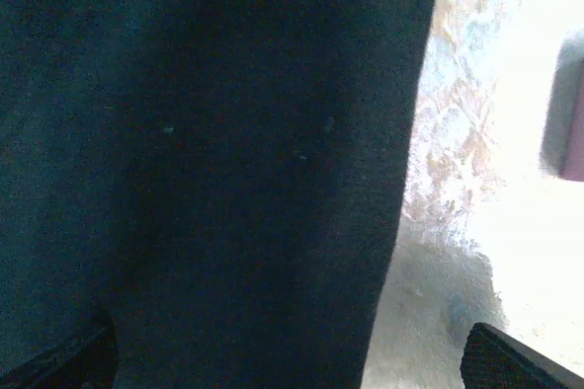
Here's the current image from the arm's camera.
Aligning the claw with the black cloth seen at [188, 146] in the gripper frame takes 26mm left and 42mm up.
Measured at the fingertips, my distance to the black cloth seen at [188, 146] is 56mm.
